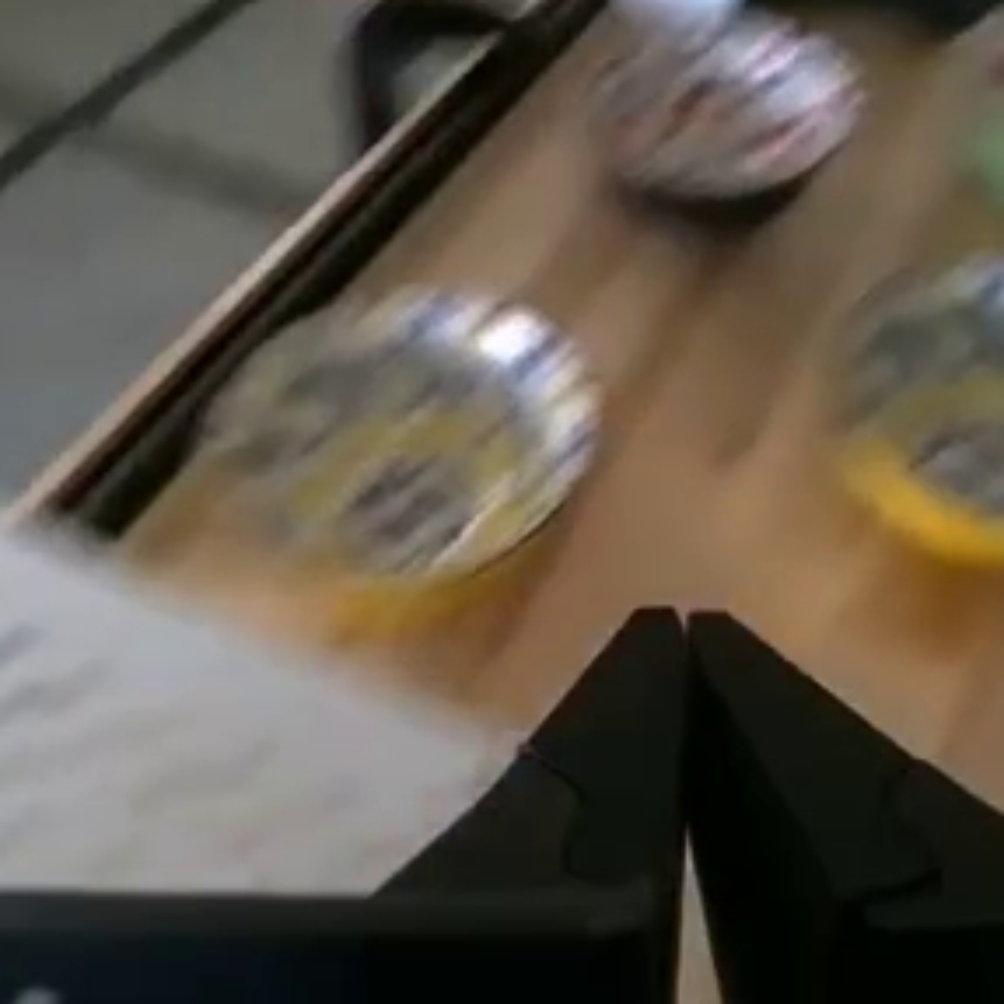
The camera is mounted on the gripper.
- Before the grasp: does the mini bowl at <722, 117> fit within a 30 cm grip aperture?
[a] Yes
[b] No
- a
